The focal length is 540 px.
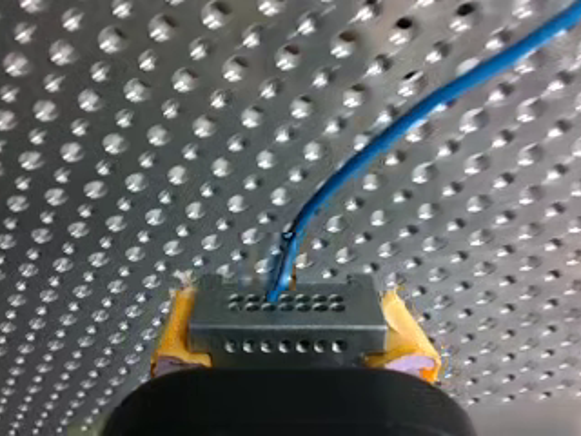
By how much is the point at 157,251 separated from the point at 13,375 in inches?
6.29

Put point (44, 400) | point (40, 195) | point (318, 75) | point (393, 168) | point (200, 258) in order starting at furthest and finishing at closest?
point (44, 400)
point (200, 258)
point (40, 195)
point (393, 168)
point (318, 75)

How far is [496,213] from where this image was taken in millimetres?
236

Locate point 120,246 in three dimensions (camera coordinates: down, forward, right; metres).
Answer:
(0.014, 0.262, -0.082)

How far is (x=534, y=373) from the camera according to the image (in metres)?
0.305

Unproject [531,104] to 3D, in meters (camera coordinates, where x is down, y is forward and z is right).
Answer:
(-0.041, 0.203, 0.087)

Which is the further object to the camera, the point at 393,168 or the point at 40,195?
the point at 40,195

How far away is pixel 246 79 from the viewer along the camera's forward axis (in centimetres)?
20.3

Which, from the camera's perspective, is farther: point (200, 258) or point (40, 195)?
point (200, 258)

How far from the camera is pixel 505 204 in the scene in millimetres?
233

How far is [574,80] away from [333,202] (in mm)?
100

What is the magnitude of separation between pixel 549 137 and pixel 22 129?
0.681 feet

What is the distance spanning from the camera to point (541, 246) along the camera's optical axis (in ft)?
0.807

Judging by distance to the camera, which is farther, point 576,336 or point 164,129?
point 576,336

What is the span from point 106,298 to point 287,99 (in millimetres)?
156

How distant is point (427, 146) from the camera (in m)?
0.216

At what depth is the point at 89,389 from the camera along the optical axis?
34.7 cm

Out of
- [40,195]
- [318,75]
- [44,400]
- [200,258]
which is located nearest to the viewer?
[318,75]

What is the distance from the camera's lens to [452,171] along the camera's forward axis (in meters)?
0.224

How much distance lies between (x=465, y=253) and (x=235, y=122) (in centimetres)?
12.0

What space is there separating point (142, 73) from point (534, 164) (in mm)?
155

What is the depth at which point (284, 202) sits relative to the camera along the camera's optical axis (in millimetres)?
238

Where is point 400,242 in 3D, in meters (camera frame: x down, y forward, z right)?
(0.011, 0.249, 0.050)
